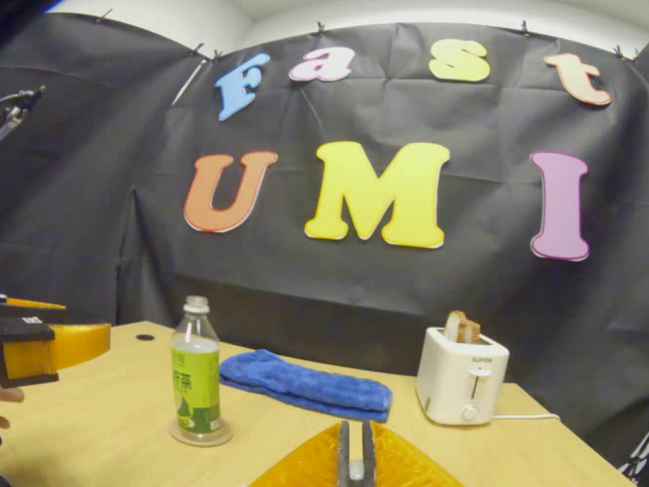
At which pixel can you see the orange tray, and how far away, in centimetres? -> I don't see any orange tray in this image.
Report the depth difference of the spot at pixel (511, 393) with respect to the bottle seen at (195, 374). (in centimetres) Use a full sentence. -> The offset in depth of the spot at pixel (511, 393) relative to the bottle seen at (195, 374) is 22.4 cm.
Taking 50 cm as the threshold, is the coaster beyond it from the camera? True or false? -> False
